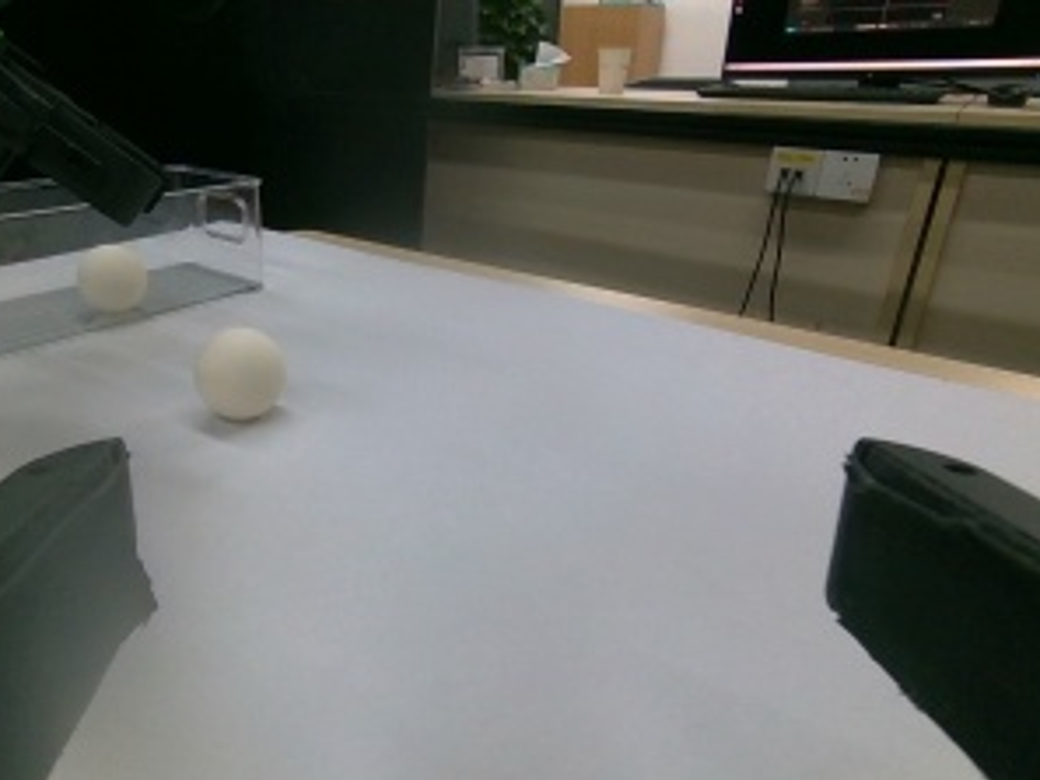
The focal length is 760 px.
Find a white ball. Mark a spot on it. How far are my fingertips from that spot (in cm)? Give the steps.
Where the fingertips would meet: pixel (472, 463), depth ≈ 11.2 cm
White ball: pixel (239, 362), depth ≈ 31.9 cm
Ahead = object depth − fingertip depth = 31.9 − 11.2 = 20.7 cm
Right of the fingertips ≈ -8.1 cm
Down from the fingertips ≈ -3.0 cm
Total distance = √(ahead² + right² + down²) = √(20.7² + (-8.1)² + (-3.0)²) = 22.4 cm
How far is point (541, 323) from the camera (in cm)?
45.5
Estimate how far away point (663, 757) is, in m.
0.176
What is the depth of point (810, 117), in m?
1.296
